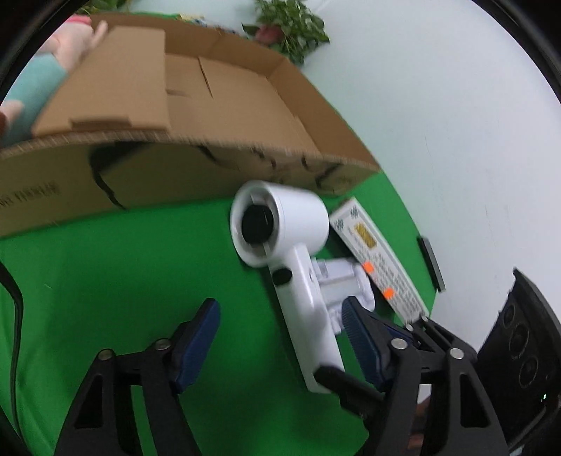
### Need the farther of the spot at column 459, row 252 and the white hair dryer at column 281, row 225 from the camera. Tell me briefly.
Farther: the spot at column 459, row 252

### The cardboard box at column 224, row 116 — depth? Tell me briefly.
0.226 m, roughly.

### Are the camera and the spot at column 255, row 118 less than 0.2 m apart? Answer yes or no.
no

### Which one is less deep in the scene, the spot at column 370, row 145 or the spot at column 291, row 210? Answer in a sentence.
The spot at column 291, row 210 is closest.

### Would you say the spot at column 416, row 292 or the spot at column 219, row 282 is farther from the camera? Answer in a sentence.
The farther one is the spot at column 416, row 292.

